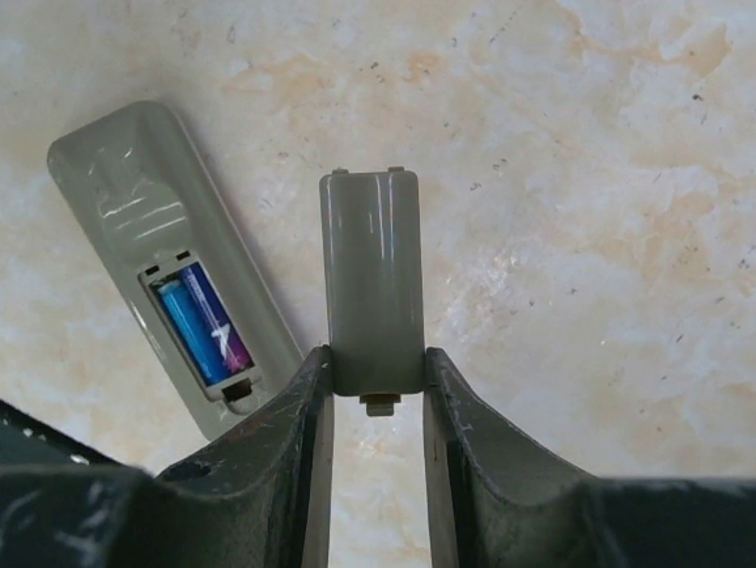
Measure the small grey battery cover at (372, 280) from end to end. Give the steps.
Actual size ≈ 6.0 cm
Edges: (368, 173), (379, 413)
Apparent size = √((379 - 368)² + (413 - 173)²) = 240 px
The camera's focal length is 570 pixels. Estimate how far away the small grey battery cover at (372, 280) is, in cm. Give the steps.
Distance = focal length · actual size / apparent size = 570 · 6.0 / 240 = 14.2 cm
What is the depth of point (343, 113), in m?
0.218
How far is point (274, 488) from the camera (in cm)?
6.3
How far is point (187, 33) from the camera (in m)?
0.209
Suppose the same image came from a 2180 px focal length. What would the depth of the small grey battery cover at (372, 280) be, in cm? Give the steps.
Distance = focal length · actual size / apparent size = 2180 · 6.0 / 240 = 54.5 cm
